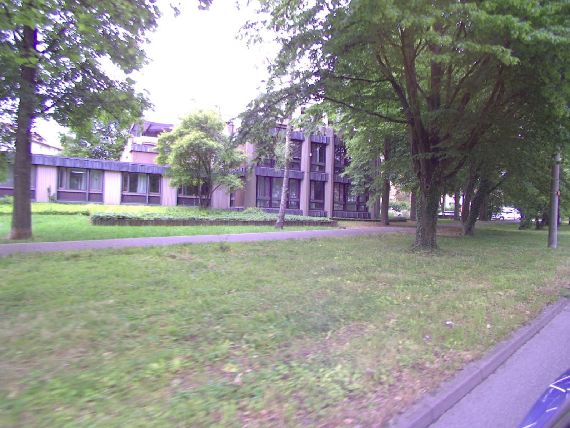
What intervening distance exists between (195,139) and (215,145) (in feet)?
4.30

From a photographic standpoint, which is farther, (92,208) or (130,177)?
(130,177)

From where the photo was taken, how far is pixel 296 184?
3005 centimetres

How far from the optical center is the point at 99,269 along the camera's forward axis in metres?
7.53

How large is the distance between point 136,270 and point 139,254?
6.37 feet

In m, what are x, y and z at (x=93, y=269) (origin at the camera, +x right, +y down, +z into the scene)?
(-4.17, 1.15, 7.62)

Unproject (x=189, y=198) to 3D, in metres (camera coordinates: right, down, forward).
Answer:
(-8.27, -1.27, 30.27)

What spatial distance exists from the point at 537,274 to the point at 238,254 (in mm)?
7407

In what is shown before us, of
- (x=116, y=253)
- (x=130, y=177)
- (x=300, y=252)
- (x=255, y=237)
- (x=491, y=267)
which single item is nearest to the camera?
(x=491, y=267)

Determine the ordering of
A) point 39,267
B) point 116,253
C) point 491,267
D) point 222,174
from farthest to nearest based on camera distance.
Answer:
point 222,174 → point 116,253 → point 491,267 → point 39,267

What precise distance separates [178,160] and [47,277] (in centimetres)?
1824

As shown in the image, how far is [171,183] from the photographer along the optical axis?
24061 millimetres

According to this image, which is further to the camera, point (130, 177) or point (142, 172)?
point (130, 177)

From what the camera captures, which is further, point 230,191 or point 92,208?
point 230,191

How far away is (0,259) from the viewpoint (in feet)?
27.5

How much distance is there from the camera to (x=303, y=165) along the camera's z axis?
29841mm

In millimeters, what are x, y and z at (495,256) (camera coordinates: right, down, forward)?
(6604, 1271, 11312)

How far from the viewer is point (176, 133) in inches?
942

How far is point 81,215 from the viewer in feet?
70.3

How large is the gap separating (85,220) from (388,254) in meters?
17.3

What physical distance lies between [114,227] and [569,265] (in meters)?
17.5

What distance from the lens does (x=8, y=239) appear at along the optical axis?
1224cm

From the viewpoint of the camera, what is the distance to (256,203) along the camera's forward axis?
2791 centimetres
